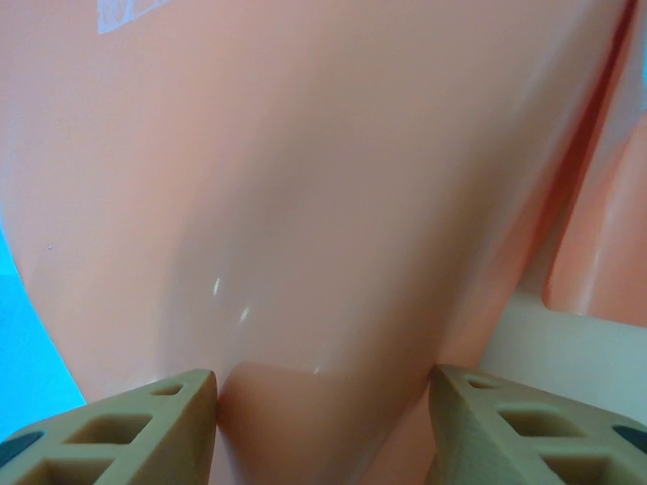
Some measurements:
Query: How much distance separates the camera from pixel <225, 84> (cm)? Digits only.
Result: 10.5
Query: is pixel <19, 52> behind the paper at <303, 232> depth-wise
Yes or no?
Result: Yes.
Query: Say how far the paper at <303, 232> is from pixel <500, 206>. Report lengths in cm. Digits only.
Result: 4.0
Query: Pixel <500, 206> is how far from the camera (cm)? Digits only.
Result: 7.6
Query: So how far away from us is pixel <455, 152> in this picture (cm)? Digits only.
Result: 7.4
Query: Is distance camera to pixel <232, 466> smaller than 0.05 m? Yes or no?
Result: No.
